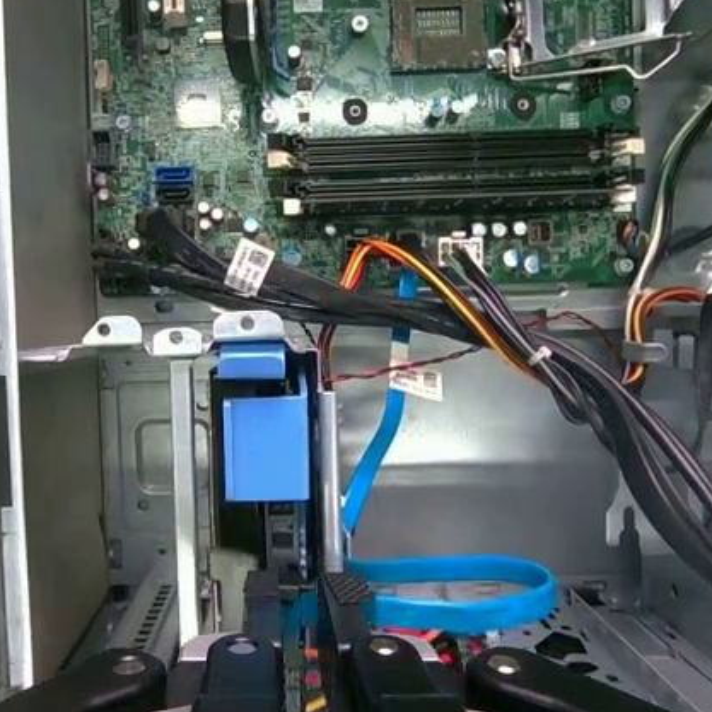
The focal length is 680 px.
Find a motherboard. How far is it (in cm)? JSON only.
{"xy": [309, 91], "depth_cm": 30.8}
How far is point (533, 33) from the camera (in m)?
0.298
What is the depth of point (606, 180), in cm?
29.0
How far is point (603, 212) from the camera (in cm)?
30.5
